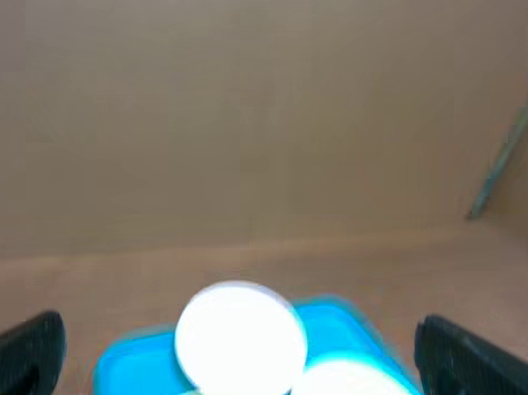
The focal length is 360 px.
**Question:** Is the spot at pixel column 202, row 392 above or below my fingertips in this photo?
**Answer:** Below.

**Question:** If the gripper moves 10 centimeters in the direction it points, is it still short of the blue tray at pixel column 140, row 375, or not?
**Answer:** Yes.

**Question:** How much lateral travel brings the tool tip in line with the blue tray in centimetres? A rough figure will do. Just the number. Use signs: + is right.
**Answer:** -13

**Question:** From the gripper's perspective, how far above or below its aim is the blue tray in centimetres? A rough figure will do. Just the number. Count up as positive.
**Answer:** -34

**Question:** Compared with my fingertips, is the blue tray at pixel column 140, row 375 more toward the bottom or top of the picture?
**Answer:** Bottom.

